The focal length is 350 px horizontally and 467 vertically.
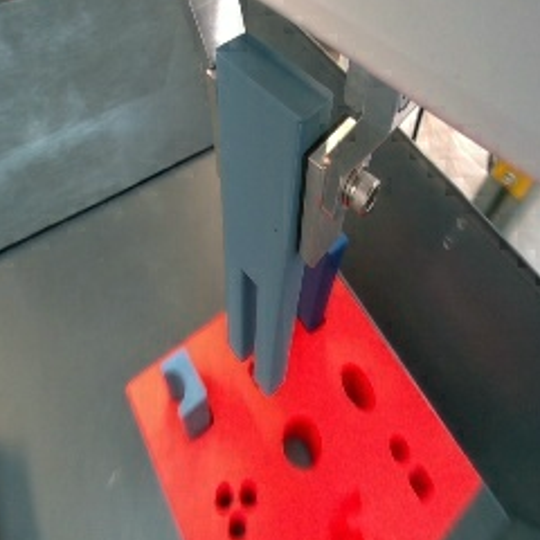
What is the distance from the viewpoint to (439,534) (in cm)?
28.9

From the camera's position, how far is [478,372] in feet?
1.119

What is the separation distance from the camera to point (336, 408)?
32.7 cm

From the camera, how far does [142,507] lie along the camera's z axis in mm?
323

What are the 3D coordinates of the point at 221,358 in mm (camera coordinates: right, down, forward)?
(-47, 64, 339)

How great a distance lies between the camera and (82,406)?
35.7cm

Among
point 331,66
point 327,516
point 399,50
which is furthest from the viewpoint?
point 331,66

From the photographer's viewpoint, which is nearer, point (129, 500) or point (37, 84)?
point (129, 500)

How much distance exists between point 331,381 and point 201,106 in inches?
14.16

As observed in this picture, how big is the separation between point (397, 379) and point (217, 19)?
300 millimetres

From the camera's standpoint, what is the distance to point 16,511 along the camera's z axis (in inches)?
12.30

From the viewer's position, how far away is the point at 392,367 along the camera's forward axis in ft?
1.144

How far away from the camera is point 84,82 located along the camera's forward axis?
0.450 meters

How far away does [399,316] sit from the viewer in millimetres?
399

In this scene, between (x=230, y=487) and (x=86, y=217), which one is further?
(x=86, y=217)

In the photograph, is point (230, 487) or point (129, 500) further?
point (129, 500)

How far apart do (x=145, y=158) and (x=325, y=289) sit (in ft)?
1.030

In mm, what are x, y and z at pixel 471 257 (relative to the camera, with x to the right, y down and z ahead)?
(184, -9, 325)

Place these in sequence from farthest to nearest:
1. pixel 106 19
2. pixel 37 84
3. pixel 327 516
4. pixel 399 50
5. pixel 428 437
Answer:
pixel 106 19
pixel 37 84
pixel 428 437
pixel 327 516
pixel 399 50

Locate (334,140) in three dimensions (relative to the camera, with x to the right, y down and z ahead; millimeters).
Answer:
(20, -31, 112)

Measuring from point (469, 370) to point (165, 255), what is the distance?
1.162 feet

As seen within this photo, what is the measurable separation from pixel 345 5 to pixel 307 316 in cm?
28.3
